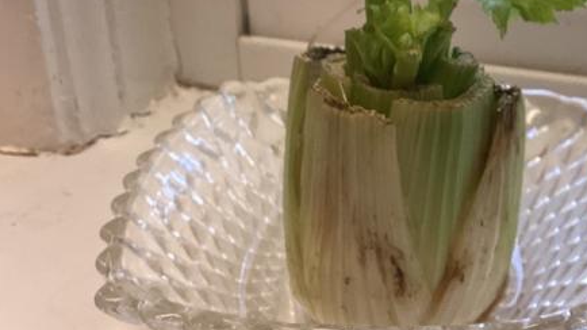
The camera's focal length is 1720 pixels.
Give me the direct distance from the cut glass bowl at <241, 263> to the pale green celery stem at <355, 222>. Use cm. Round it.
About 8cm.
What's the as-the-crow-flies distance from point <214, 116> to point <447, 121>, in cm? Round it.
roughly 13cm
Is point <214, 116> located more distant from the camera compared to the pale green celery stem at <355, 222>? Answer yes or no.
yes
What distance separates point <447, 121> from the camera, in cm? Round it.
Approximately 46cm.
camera to the cut glass bowl distance pls
Use cm. Round it.
The camera is 54cm from the cut glass bowl.
